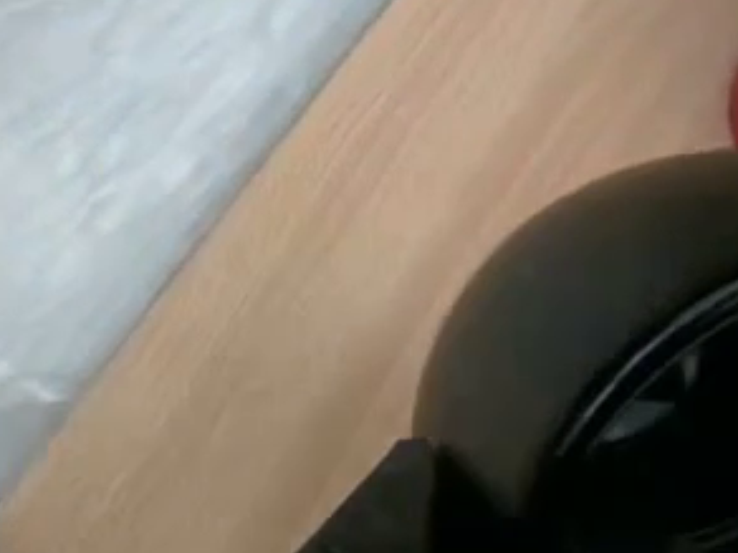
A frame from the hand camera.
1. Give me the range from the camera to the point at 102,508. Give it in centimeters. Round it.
18 centimeters.
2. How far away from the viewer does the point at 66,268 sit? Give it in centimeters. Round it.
23 centimeters.
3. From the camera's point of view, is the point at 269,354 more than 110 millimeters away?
Yes.
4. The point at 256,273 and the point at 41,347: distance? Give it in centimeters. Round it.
7 centimeters.
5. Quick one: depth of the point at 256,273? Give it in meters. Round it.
0.20 meters.
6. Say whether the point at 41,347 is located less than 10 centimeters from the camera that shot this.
No.
